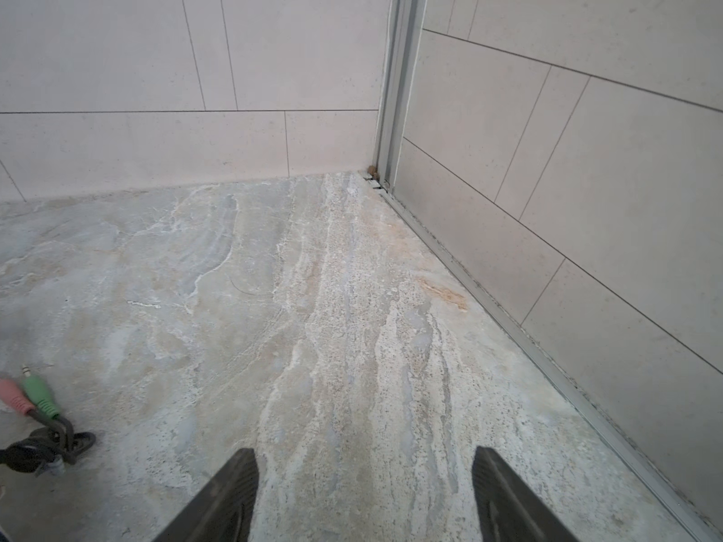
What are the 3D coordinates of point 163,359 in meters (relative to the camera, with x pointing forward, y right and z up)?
(0.214, -0.141, -0.060)

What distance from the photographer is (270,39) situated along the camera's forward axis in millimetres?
379

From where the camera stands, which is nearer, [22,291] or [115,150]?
[22,291]

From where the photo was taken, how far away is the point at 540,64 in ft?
0.92

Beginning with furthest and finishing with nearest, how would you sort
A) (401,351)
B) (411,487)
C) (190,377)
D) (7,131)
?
(7,131) → (401,351) → (190,377) → (411,487)

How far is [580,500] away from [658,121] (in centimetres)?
23.6

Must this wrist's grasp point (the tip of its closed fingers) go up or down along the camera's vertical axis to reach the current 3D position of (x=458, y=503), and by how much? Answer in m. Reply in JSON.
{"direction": "down", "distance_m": 0.068}

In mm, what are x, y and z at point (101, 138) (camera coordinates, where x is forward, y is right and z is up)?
(363, -301, 143)

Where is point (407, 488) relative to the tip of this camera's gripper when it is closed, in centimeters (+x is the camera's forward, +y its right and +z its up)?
(7.9, 2.8, -6.2)

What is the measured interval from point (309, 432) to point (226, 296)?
0.449ft

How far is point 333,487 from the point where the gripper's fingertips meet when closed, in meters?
0.10

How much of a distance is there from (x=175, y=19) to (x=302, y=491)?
0.43m

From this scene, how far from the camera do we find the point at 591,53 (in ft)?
0.80

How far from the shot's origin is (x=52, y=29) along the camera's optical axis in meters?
0.31

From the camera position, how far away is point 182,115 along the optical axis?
1.259ft

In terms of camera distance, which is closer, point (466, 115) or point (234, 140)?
point (466, 115)

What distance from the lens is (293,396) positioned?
204mm

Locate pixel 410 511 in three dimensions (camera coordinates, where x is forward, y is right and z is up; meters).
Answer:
(0.161, 0.028, -0.125)

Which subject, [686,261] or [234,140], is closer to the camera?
[686,261]

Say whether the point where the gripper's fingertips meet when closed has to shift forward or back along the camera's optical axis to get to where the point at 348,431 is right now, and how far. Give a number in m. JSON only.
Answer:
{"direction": "forward", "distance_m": 0.100}

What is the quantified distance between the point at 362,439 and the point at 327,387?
1.62 inches

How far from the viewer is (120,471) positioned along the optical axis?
0.16 metres

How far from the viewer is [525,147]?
0.999 feet

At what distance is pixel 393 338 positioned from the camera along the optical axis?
249 millimetres

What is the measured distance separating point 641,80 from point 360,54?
0.32 metres

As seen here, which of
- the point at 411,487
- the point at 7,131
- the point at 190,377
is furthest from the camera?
the point at 7,131

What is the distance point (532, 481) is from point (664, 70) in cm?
26.1
